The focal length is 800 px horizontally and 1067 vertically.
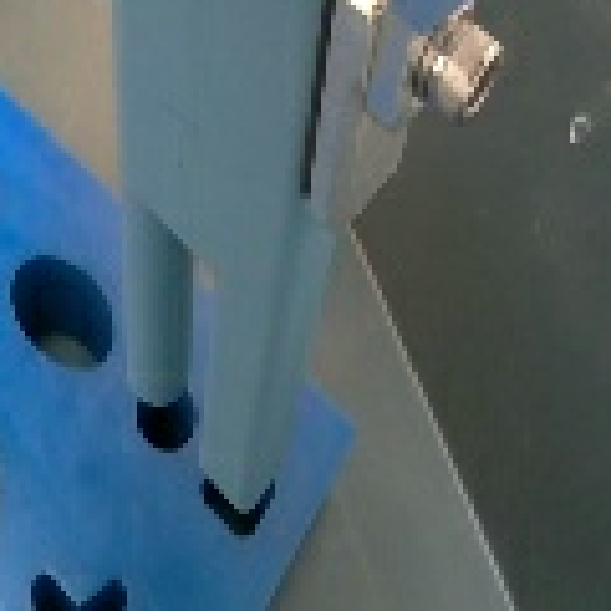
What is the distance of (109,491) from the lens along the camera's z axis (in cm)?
27.9

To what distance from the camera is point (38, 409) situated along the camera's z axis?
28.3 centimetres

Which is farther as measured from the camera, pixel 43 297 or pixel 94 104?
pixel 94 104

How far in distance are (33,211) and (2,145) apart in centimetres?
2.9

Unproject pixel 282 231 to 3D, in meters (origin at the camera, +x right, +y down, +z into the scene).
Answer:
(-0.005, -0.011, 0.152)

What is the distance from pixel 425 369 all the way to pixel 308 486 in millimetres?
101

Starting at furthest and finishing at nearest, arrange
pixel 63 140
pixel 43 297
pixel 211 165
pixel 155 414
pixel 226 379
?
pixel 63 140, pixel 43 297, pixel 155 414, pixel 226 379, pixel 211 165

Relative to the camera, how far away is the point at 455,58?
10.9cm

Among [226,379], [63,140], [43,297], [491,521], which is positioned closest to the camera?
[226,379]

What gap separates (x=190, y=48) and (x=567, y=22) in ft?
0.68

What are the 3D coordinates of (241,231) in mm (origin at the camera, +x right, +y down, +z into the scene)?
(-13, -11, 160)

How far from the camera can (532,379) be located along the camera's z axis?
0.34m

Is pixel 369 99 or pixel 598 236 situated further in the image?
pixel 598 236

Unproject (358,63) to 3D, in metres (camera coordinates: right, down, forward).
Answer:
(0.008, -0.026, 0.115)

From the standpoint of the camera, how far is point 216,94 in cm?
14.3

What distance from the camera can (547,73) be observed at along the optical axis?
0.32 m

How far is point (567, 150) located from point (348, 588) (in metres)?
0.16

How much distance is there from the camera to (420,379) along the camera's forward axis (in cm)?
38.2

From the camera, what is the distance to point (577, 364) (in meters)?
0.32

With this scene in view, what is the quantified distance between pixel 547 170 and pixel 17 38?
270mm

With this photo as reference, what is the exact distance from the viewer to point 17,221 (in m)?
0.31

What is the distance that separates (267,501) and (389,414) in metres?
0.09

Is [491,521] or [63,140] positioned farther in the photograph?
[63,140]
